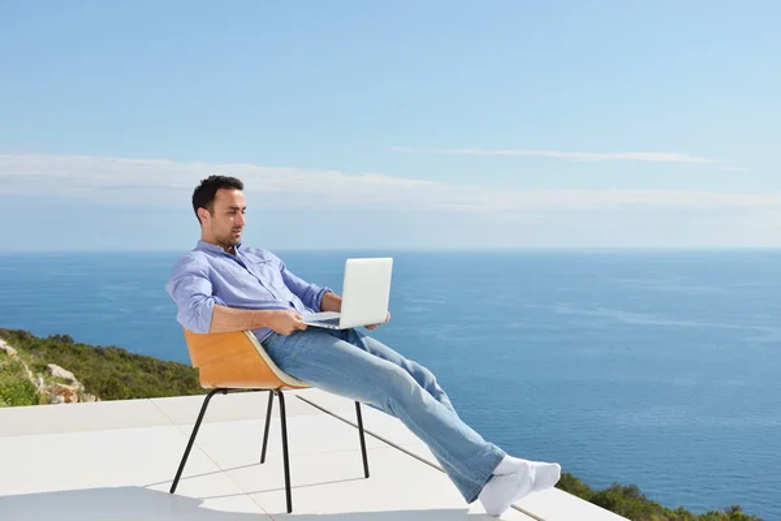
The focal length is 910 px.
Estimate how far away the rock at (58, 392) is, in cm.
842.2
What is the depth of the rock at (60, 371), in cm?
914.1
